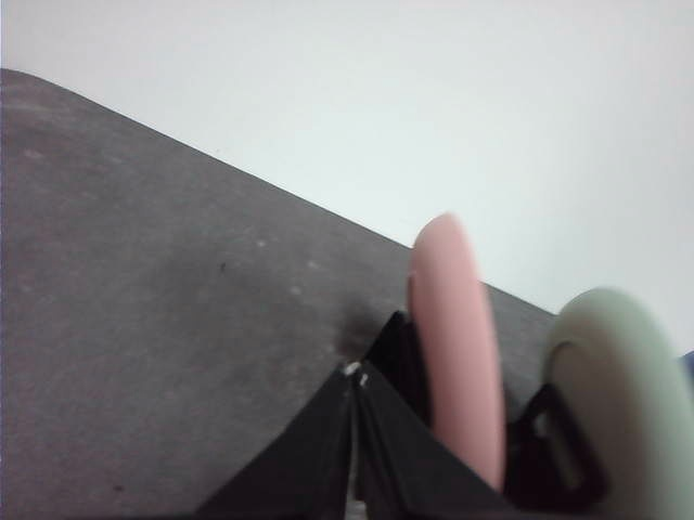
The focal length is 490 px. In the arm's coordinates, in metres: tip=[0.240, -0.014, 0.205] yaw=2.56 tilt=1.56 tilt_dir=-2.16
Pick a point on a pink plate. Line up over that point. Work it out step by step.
Pink plate: at (458, 348)
Where the gripper would land: below the picture
Gap right in the picture ~ 0.084 m
Gap up in the picture ~ 0.135 m
Picture right, in the arm's axes = (cos(yaw), sin(yaw)) = (cos(2.56), sin(2.56)) = (-0.836, 0.549)
Picture up, in the arm's axes = (-sin(yaw), cos(yaw)) = (-0.549, -0.836)
Move = gap right * picture right + gap up * picture up = 0.084 * (-0.836, 0.549) + 0.135 * (-0.549, -0.836) = (-0.144, -0.067) m
Target = tip + move = (0.240, -0.014) + (-0.144, -0.067) = (0.096, -0.081) m
Length of the move = sqrt((-0.144)**2 + (-0.067)**2) = 0.159 m
Lined up before moving (within 0.02 m)? 0.159 >= 0.02, so no
